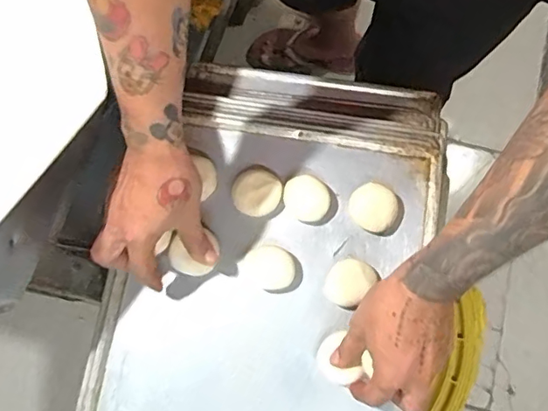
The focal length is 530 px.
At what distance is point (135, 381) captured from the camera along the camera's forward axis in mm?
539

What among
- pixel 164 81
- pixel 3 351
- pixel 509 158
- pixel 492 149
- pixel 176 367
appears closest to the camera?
pixel 509 158

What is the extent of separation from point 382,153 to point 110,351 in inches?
13.79

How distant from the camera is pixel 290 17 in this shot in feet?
4.403

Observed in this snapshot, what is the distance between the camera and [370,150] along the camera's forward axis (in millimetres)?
588

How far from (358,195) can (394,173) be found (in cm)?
5.2

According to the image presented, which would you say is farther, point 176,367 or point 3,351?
point 3,351

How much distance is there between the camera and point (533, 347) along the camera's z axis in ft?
3.732

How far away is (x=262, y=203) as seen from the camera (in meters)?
0.565

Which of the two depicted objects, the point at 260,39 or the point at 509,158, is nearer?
the point at 509,158

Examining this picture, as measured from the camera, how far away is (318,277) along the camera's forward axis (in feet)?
1.843

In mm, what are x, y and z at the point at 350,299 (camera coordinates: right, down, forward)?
(76, 94, 532)

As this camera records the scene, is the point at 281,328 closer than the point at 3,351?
Yes

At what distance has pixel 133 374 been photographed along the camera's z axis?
541 mm

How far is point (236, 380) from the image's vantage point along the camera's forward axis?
53.5cm

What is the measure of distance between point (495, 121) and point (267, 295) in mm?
945

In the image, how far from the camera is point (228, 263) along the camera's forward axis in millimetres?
563

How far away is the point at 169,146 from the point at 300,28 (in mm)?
988

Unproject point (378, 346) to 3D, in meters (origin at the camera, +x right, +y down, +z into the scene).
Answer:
(0.089, 0.119, 0.448)

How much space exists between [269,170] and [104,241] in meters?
0.186

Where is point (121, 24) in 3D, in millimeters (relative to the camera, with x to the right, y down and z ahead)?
(-108, -129, 385)

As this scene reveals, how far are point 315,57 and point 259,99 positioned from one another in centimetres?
66.4

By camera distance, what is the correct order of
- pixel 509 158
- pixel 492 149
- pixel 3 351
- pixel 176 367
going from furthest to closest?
pixel 492 149, pixel 3 351, pixel 176 367, pixel 509 158
